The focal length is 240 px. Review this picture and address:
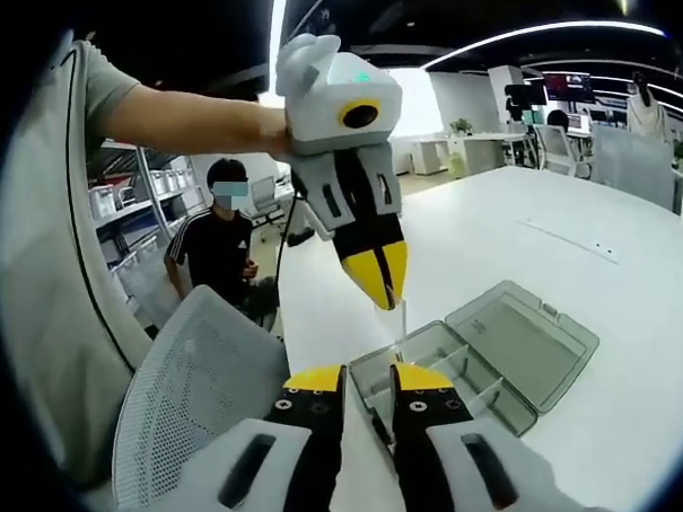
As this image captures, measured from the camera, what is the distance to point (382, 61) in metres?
3.609

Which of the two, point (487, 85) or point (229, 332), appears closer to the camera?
point (229, 332)

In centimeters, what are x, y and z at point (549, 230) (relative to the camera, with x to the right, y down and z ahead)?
(46.4, -6.0, 38.3)

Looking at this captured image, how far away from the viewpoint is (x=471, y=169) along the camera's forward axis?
327.2cm

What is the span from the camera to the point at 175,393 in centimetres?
17.4

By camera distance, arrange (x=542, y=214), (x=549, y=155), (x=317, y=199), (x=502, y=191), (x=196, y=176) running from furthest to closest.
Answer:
1. (x=196, y=176)
2. (x=549, y=155)
3. (x=502, y=191)
4. (x=542, y=214)
5. (x=317, y=199)

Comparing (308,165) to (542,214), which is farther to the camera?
(542,214)

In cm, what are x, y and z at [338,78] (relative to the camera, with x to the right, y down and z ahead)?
(-0.4, -10.1, 10.8)

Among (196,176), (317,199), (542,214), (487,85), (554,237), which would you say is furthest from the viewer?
(487,85)

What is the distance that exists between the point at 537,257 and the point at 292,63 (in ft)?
1.527

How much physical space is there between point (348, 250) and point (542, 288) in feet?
1.062

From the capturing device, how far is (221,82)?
2766mm

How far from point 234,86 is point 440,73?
14.554 ft

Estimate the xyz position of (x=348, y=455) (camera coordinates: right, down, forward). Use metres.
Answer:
(0.002, 0.198, 0.175)

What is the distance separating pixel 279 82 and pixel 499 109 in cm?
671.1

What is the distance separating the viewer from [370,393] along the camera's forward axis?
23.7cm

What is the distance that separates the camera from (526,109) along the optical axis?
2358 mm

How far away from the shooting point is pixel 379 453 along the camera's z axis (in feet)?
0.552

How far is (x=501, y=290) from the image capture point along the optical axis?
0.262 m

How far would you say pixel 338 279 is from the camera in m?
0.489

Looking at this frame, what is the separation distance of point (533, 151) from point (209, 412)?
14.359ft

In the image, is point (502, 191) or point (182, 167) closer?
point (502, 191)
